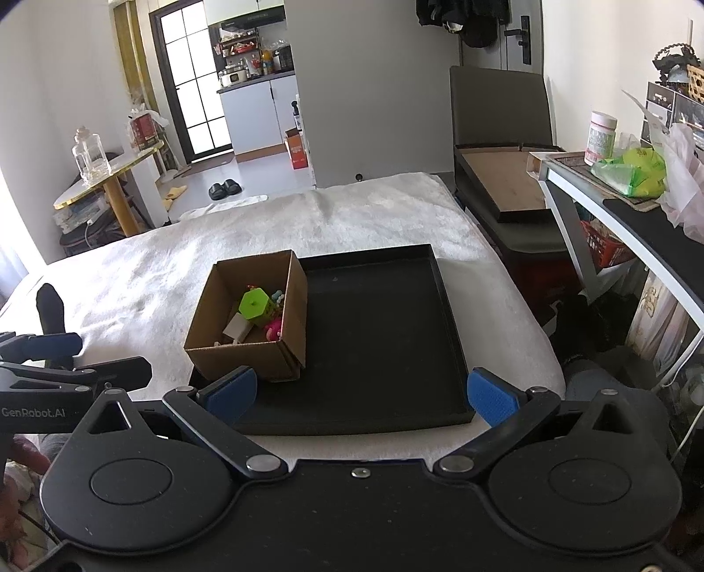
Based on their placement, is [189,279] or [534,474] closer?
[534,474]

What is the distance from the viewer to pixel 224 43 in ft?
7.367

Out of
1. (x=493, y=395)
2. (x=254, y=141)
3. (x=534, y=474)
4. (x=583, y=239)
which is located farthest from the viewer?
(x=254, y=141)

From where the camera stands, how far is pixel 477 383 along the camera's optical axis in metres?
0.113

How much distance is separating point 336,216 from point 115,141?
1.648 meters

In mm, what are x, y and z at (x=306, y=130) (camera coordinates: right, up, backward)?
(-292, 861, -1612)

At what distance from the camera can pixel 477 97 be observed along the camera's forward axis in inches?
33.47

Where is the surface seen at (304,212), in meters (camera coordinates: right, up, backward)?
(-0.148, 0.203, -0.839)

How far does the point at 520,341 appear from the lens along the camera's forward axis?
44.9 centimetres

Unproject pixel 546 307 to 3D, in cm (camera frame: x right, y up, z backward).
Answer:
(51.3, -5.0, -80.0)

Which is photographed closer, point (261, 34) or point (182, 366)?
point (182, 366)

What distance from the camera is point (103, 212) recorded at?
1311 mm

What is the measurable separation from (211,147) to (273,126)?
93.0cm

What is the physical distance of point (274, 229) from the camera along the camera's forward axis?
79.8 centimetres

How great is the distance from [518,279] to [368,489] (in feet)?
2.500

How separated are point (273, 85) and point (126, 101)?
1.261m

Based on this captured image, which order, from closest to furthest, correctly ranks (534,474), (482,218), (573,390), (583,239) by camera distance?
(534,474) < (573,390) < (583,239) < (482,218)

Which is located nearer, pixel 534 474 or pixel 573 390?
pixel 534 474

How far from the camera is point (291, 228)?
0.792m

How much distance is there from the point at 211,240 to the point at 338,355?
54.8cm

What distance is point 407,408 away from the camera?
1.316ft

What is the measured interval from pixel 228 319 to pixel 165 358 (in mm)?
140

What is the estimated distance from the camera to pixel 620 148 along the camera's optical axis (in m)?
0.346
